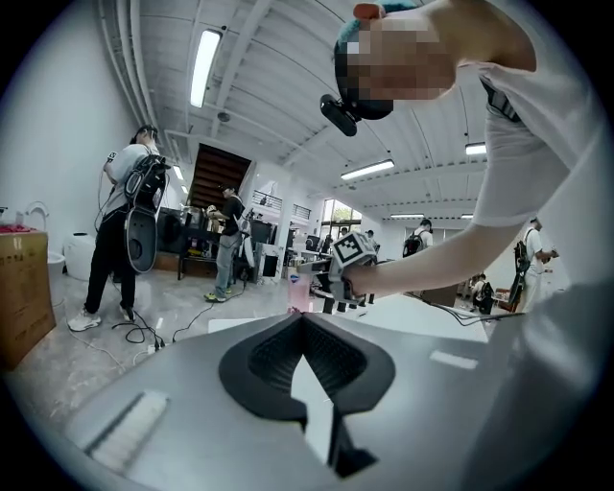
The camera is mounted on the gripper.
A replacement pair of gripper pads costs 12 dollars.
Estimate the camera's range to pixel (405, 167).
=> approx. 261cm
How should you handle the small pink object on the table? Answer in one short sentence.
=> Grip it gently around its sides and keep it upright so it doesn't tip over.
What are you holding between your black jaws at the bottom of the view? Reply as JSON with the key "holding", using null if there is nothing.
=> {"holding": null}
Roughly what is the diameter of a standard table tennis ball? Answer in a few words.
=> About 40 millimetres
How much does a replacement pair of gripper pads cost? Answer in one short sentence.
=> A replacement pair of gripper pads costs 12 dollars.
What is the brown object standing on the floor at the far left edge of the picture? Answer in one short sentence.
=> It is a cardboard box.
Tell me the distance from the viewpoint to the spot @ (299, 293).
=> approx. 39cm
